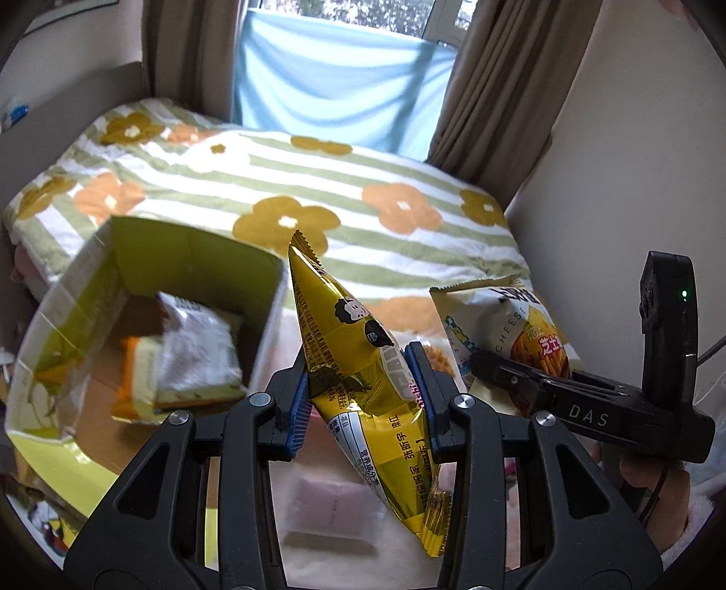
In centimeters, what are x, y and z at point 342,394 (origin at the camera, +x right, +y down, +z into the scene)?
(-0.7, 4.0, 9.0)

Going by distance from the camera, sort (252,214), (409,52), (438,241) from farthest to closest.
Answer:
(409,52), (438,241), (252,214)

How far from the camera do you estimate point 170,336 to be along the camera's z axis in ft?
0.74

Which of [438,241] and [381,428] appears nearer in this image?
[381,428]

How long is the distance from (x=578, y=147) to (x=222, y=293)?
51.02 inches

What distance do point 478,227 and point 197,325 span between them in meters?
0.99

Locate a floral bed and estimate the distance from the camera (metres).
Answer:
[317, 190], 0.884 metres

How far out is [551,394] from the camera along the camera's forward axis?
4.25 inches

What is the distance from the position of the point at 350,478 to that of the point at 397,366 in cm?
25.7

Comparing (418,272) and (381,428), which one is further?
(418,272)

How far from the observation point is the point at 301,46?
3.281 ft

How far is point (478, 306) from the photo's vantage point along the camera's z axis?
181 mm

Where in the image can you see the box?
(272, 290)

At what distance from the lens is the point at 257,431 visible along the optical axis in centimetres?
6.5

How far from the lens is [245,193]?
2.609 ft

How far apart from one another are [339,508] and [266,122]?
5.336ft

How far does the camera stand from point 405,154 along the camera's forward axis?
1434mm

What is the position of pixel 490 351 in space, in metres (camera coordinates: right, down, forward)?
(0.089, 0.051, 0.176)

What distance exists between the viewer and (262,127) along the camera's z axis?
4.355 feet
